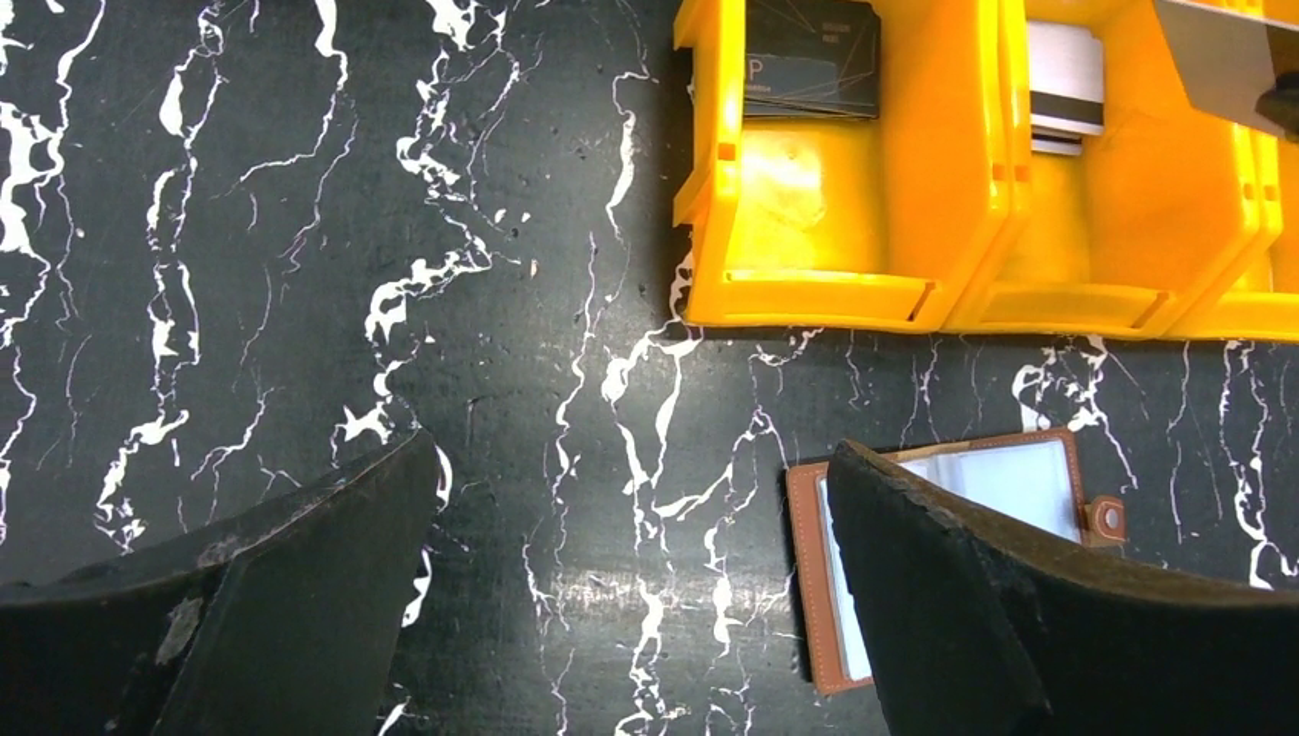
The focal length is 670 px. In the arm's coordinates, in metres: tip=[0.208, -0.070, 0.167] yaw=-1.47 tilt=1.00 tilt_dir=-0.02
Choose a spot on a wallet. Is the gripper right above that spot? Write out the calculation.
Wallet: pixel (985, 471)
Where the gripper would land: (569, 452)
Error right in the image ≈ 0.201 m
Error up in the image ≈ -0.009 m
Image right, in the arm's axes = (cos(yaw), sin(yaw)) = (cos(-1.47), sin(-1.47)) = (0.101, -0.995)
Image up, in the arm's axes = (-sin(yaw), cos(yaw)) = (0.995, 0.101)
Move = error right * image right + error up * image up = 0.201 * (0.101, -0.995) + (-0.009) * (0.995, 0.101) = (0.011, -0.201) m
Target = tip + move = (0.208, -0.070) + (0.011, -0.201) = (0.219, -0.271) m
Length of the move = sqrt(0.011^2 + (-0.201)^2) = 0.201 m
Lined up (within 0.02 m)? 0.201 >= 0.02, so no
